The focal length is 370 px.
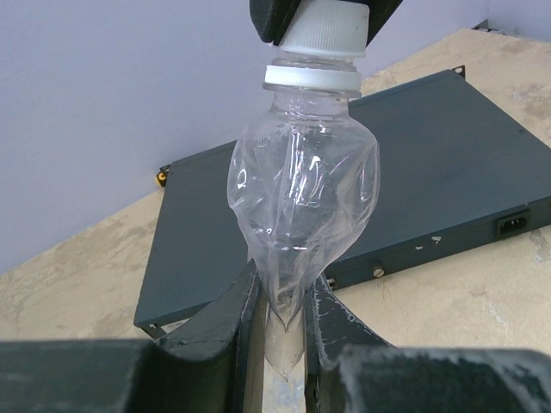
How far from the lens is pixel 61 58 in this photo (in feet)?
1.634

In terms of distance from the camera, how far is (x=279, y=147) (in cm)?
11.4

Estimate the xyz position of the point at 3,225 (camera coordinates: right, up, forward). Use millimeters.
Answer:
(-396, -28, 574)

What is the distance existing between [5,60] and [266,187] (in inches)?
20.35

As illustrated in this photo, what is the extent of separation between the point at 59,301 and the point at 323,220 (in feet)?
1.665

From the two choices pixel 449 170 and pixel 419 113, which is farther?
pixel 419 113

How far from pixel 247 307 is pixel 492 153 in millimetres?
367

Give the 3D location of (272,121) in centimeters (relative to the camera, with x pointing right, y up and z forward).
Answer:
(-0.1, 2.6, 11.7)

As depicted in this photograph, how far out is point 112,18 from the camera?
49.6 cm

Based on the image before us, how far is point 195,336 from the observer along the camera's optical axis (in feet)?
0.254

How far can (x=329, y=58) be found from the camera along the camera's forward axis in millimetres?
108

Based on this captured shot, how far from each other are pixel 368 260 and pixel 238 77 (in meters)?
0.388

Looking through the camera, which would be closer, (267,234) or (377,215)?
(267,234)

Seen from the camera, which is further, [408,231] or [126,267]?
[126,267]

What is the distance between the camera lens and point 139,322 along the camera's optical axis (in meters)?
0.368

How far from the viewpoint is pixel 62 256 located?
0.581 metres

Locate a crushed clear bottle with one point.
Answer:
(303, 181)

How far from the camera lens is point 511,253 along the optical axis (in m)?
0.328
